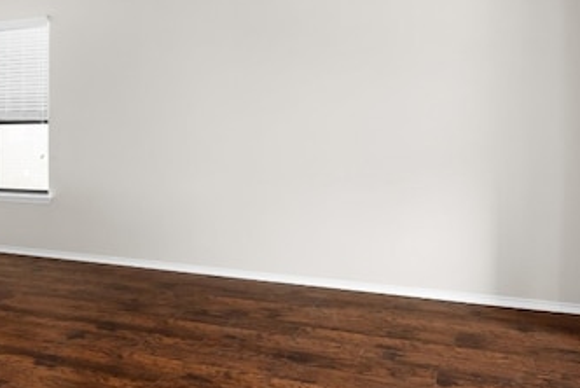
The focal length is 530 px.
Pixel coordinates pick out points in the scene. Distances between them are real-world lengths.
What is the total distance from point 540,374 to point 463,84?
1.91 m

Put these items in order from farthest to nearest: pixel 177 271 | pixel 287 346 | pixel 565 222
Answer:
pixel 177 271, pixel 565 222, pixel 287 346

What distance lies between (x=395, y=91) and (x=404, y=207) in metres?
0.85

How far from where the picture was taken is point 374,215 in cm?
415

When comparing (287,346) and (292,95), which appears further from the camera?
(292,95)

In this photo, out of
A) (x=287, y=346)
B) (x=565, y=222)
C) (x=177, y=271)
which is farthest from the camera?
(x=177, y=271)

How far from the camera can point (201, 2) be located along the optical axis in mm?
4359

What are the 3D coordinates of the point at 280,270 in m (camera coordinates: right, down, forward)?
(-0.10, 0.59, 4.44)

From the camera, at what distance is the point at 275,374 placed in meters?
2.78

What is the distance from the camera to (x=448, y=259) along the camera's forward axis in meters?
4.05

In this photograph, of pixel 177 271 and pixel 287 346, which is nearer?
pixel 287 346

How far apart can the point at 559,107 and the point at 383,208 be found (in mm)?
1352

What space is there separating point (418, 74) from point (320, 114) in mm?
774

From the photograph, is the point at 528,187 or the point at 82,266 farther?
the point at 82,266

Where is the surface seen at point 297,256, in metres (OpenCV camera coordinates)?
(0.04, 0.47, 4.38)

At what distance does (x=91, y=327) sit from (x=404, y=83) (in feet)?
8.95

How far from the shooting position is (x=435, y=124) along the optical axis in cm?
397

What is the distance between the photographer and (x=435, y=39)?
3.89 metres

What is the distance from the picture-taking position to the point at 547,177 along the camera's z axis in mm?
3820

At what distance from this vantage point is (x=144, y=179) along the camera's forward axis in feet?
15.5

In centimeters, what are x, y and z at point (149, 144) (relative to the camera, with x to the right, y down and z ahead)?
(-127, -45, 467)

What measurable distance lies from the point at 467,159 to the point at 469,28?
92cm

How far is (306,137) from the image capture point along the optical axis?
423cm
